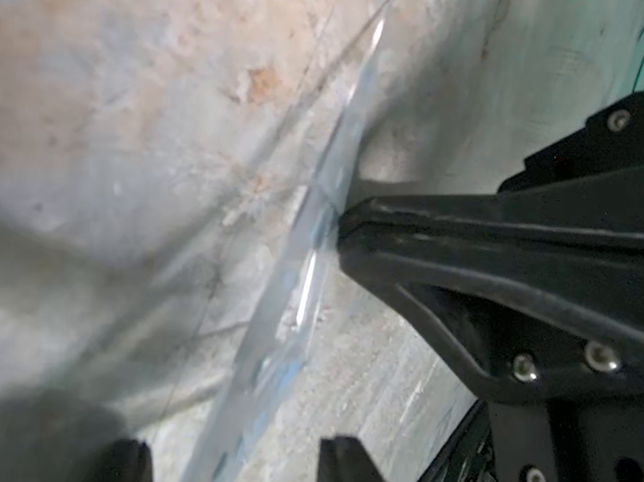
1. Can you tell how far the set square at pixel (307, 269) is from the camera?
The set square at pixel (307, 269) sits about 13.4 cm away.
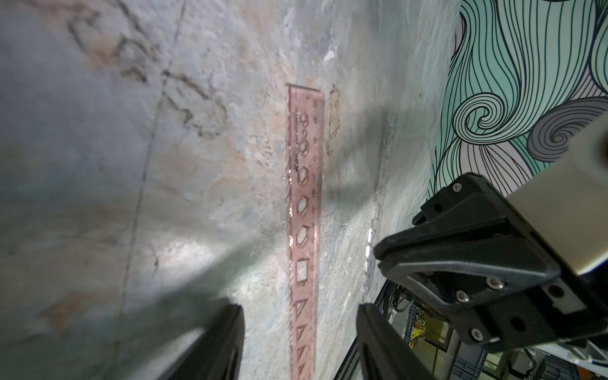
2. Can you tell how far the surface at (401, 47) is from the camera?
The surface at (401, 47) sits about 21.3 cm away.
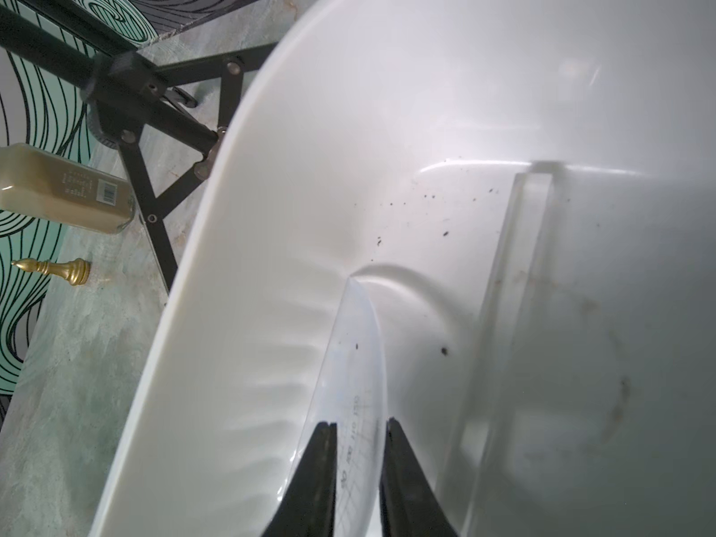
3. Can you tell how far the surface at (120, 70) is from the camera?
The surface at (120, 70) sits about 13.1 cm away.
